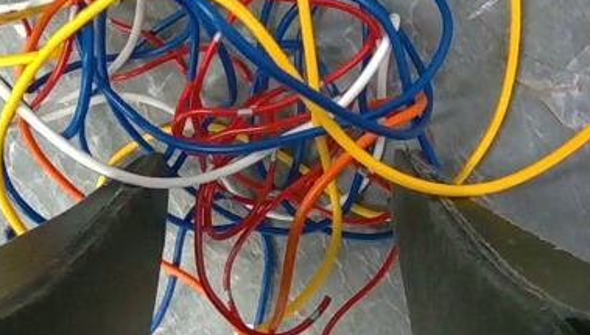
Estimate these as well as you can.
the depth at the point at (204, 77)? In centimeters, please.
15.1
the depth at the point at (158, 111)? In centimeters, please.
16.5
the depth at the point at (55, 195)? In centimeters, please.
18.3
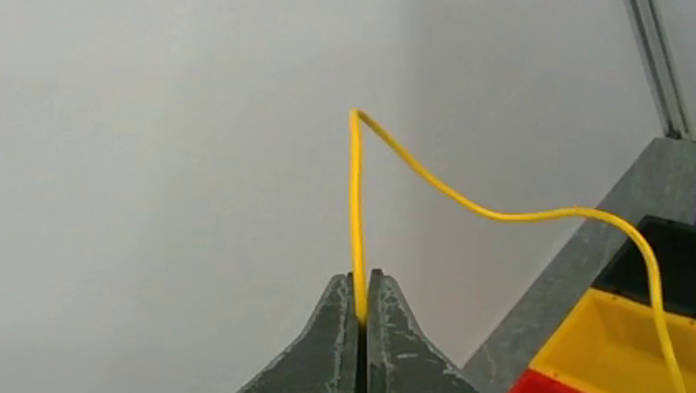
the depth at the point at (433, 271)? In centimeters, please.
84.4
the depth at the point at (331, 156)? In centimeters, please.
73.3
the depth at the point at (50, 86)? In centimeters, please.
57.1
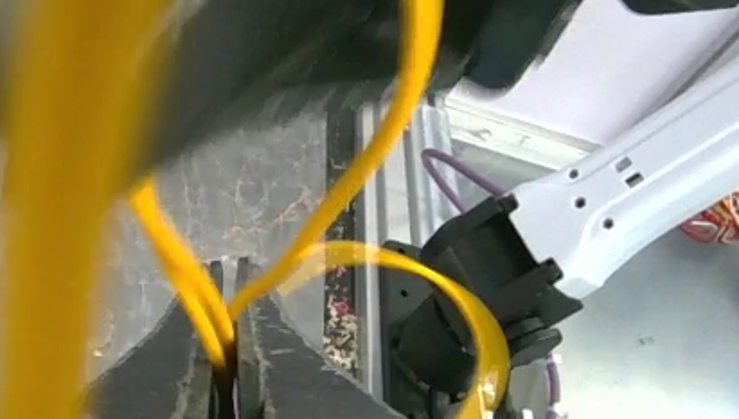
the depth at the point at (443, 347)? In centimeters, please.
52.9
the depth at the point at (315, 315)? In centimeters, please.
56.0
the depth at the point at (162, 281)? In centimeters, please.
52.0
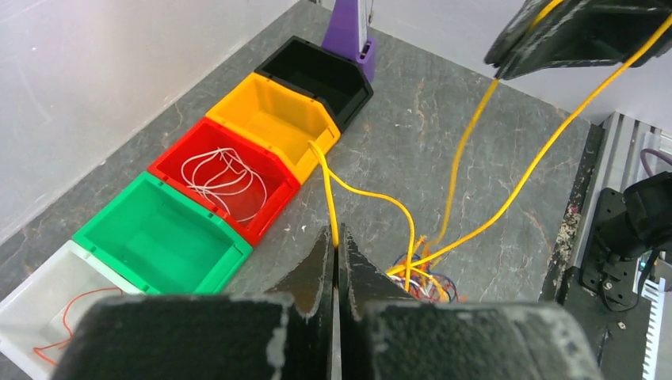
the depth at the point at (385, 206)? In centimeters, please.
55.8
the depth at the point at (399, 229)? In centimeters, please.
53.9
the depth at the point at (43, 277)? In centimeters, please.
40.0
